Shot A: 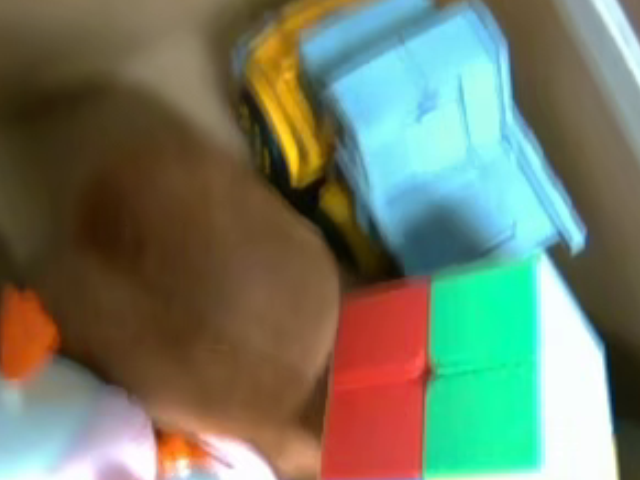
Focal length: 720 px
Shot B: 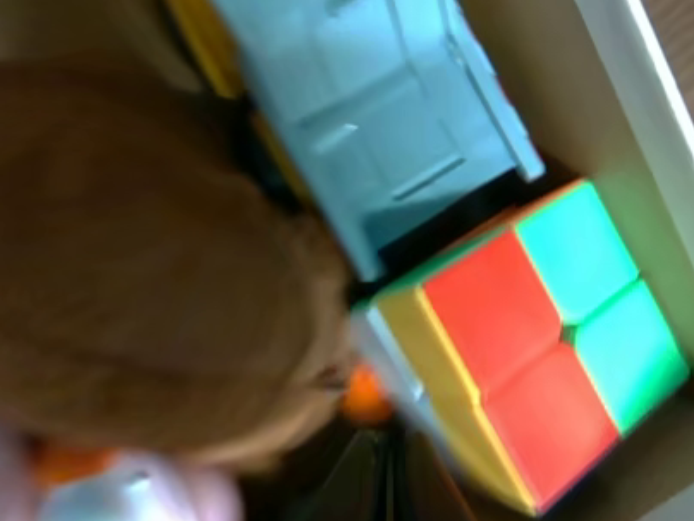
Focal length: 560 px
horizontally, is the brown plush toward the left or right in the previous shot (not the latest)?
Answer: left
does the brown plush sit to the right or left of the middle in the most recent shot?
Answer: left
